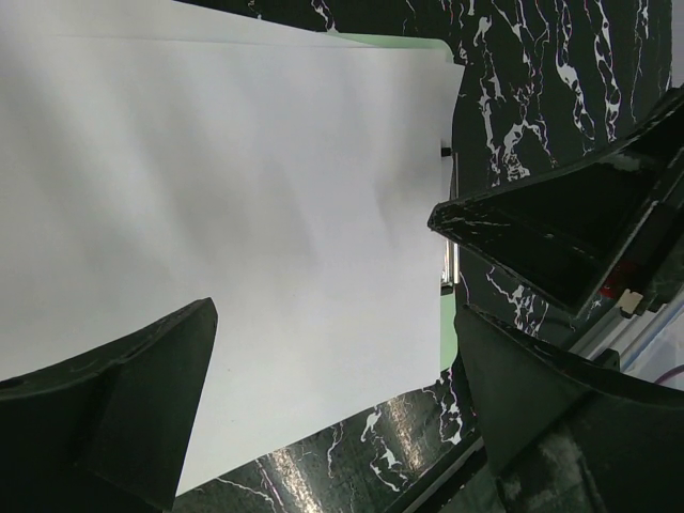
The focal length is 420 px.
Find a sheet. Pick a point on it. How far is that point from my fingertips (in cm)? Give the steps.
Where the fingertips would meet: at (338, 314), depth ~ 14.9 cm
Sheet: at (169, 181), depth ~ 18.2 cm
Forward = object depth - fingertip depth = 18.2 - 14.9 = 3.3 cm
Right of the fingertips ~ -7.5 cm
Down from the fingertips ~ -5.4 cm
Straight-line distance = sqrt(forward**2 + right**2 + down**2) = sqrt(3.3**2 + (-7.5)**2 + (-5.4)**2) = 9.8 cm
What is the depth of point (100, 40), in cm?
16.0
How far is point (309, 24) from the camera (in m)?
0.205
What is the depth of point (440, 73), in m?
0.253
